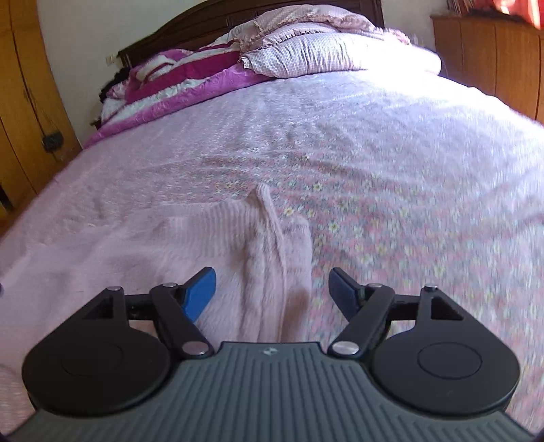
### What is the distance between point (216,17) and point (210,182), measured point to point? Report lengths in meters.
1.808 m

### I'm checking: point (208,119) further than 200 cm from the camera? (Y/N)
N

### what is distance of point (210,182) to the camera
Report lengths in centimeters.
33.6 cm

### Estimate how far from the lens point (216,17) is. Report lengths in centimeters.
143.2 cm

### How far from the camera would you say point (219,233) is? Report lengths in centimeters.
22.1 cm

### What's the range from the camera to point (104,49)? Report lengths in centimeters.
153.4 cm

